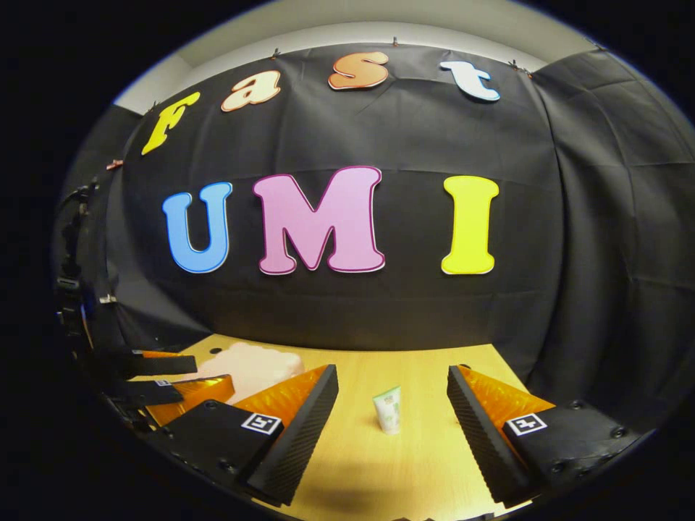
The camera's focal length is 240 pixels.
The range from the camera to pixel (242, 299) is 678mm.
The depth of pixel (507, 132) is 496mm.
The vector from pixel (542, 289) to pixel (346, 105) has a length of 913mm.
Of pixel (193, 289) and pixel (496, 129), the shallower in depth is pixel (496, 129).
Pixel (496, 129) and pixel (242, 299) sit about 1002mm from each other.
